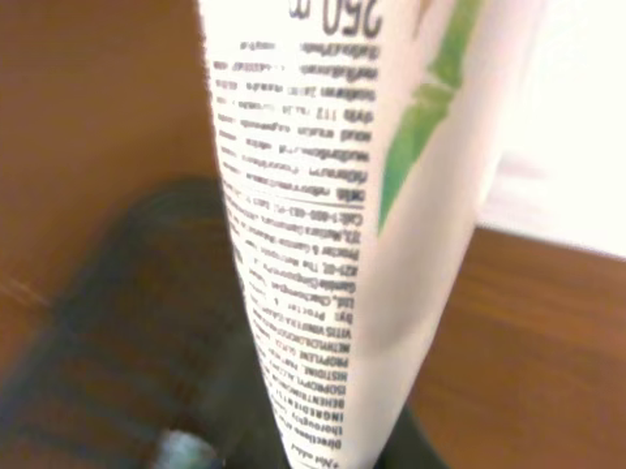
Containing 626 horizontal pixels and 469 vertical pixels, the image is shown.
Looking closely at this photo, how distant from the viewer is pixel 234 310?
589 millimetres

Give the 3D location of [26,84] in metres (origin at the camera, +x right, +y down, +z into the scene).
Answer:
(-0.291, -0.154, 0.446)

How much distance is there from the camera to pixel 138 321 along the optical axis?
47.5 cm

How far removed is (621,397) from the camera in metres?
0.46

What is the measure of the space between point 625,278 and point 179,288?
1.923 ft

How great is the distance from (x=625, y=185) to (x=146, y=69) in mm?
603

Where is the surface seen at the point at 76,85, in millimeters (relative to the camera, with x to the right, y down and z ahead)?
(-261, -165, 480)

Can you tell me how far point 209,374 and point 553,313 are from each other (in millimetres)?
464

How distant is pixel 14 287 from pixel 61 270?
0.05 metres

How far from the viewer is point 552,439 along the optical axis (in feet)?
1.49

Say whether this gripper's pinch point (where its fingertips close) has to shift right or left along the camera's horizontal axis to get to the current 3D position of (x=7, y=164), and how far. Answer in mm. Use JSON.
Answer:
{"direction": "left", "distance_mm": 309}

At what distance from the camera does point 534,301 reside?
0.56 meters

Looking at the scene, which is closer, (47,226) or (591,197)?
(47,226)

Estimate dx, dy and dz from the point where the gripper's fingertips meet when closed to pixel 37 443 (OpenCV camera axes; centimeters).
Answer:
(-26.0, 16.0, 30.9)

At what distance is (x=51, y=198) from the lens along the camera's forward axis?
0.47 m

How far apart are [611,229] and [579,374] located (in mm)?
201

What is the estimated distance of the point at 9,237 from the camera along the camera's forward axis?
0.45m

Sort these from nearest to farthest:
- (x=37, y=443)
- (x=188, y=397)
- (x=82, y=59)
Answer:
(x=37, y=443), (x=82, y=59), (x=188, y=397)

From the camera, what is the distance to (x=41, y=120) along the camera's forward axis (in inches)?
17.97

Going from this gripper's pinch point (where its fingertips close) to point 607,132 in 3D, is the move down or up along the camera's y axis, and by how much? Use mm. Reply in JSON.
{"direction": "up", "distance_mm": 148}

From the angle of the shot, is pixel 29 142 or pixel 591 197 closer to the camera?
pixel 29 142

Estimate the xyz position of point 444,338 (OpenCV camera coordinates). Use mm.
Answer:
(177, 140, 561)

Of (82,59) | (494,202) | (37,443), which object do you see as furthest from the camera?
(494,202)

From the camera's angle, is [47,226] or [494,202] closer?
[47,226]

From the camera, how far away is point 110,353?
1.469 feet

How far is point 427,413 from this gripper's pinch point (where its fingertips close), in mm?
470

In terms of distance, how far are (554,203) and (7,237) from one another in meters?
0.65
